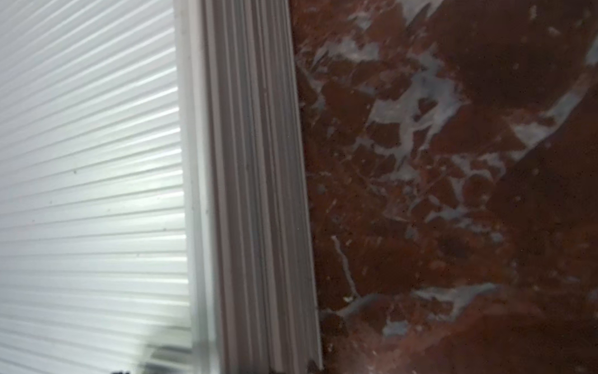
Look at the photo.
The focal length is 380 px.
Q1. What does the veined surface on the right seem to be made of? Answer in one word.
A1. Marble

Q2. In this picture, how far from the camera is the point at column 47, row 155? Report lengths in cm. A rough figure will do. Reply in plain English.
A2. Approximately 11 centimeters.

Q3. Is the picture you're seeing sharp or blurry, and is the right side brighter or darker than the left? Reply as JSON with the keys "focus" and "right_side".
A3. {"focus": "blurry", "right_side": "darker"}

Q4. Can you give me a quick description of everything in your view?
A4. On the left is a pale, ribbed panel with a bright sheen, bordered by a grooved greyish frame that runs from top to bottom. To the right of it is a dark reddish-brown surface with irregular pale grey veins. A small, blurred dark shape sits near the bottom left.

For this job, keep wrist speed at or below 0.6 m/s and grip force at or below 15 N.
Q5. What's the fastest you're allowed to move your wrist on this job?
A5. My wrist speed has to stay at or below 0.6 m/s.

